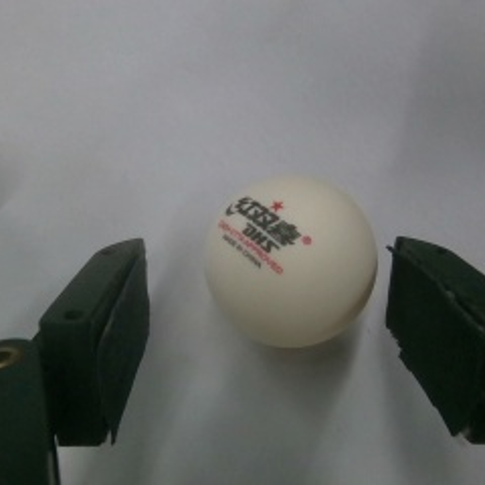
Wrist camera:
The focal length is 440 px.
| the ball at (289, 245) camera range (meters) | 0.084 |
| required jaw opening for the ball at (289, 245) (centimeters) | 3.7 |
